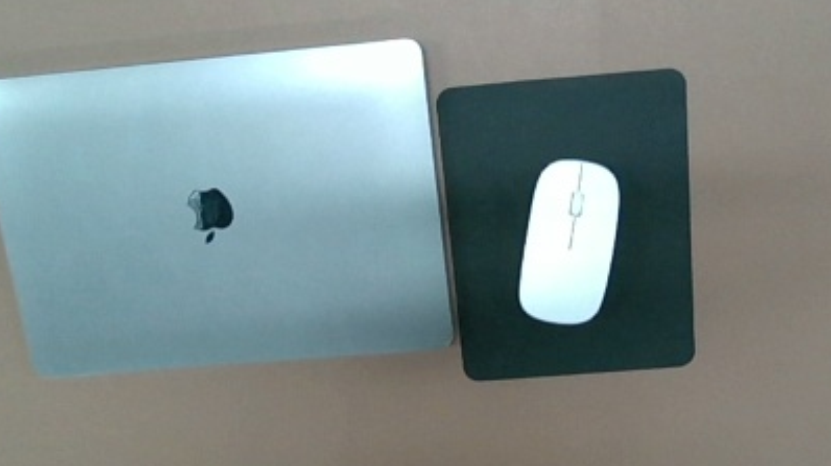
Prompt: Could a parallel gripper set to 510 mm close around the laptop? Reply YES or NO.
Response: YES

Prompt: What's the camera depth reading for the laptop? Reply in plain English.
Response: 542 mm from the camera.

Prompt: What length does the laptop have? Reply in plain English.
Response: I'd guess 300 mm.

